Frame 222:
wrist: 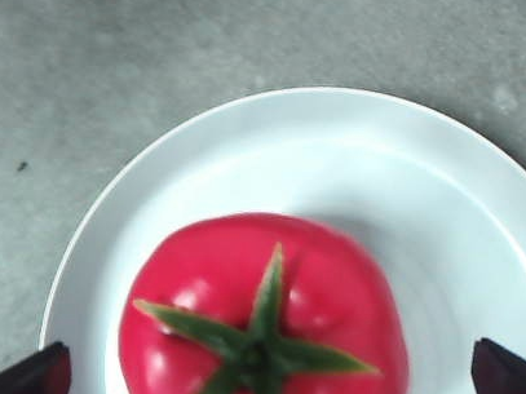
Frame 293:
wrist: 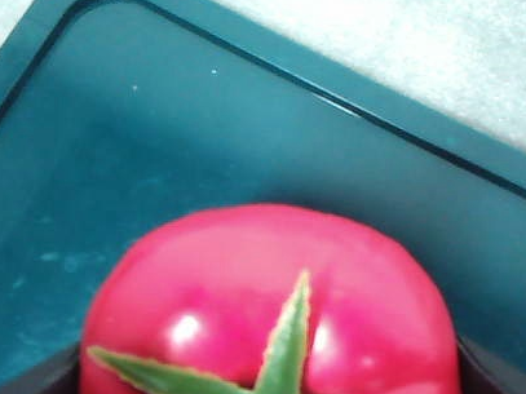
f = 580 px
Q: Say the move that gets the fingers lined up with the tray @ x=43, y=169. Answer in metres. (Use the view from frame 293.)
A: 0.07 meters to the left and 0.02 meters up
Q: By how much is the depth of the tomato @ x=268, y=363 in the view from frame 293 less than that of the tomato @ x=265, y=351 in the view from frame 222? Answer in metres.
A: 0.05 meters
